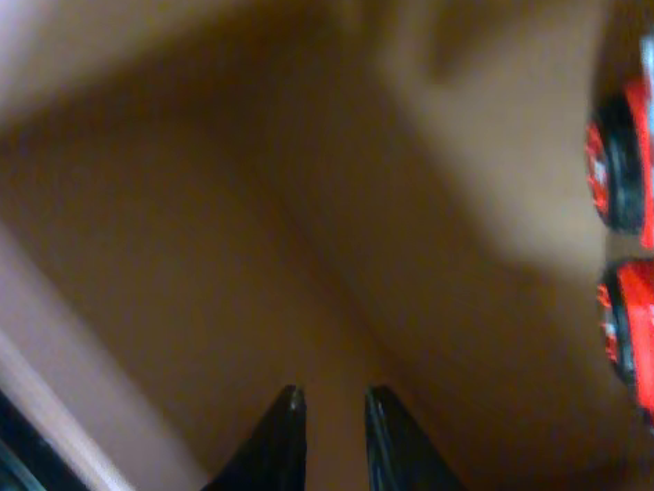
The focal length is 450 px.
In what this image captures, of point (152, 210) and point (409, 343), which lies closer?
point (152, 210)

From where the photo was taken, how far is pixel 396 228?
15.3 cm

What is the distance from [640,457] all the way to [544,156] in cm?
11.0

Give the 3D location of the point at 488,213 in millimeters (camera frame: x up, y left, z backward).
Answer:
(10, -51, -139)

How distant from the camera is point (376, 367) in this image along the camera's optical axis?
16.9cm

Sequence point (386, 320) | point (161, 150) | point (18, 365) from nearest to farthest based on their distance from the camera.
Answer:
1. point (18, 365)
2. point (161, 150)
3. point (386, 320)

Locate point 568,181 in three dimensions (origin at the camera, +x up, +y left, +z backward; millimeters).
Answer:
(18, -69, -126)

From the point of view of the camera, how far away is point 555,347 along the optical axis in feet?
0.486

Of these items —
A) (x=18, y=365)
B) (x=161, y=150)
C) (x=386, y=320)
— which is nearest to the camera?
(x=18, y=365)

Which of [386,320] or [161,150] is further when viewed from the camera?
[386,320]

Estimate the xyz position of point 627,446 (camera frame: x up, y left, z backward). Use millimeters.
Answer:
(-69, -103, -151)

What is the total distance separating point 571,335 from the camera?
144mm

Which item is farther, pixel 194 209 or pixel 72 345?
pixel 194 209

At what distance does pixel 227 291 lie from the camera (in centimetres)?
13.6

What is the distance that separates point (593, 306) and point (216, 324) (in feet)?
0.376

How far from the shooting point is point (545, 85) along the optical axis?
0.394 ft

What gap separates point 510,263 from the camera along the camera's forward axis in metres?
0.142

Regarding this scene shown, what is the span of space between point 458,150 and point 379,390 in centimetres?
8.1

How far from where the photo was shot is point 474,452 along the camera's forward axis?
176 millimetres

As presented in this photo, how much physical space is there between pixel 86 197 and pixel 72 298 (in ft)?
0.089

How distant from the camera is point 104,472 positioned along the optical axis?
94mm

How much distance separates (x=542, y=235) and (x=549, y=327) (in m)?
0.033

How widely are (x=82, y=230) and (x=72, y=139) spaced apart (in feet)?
0.083
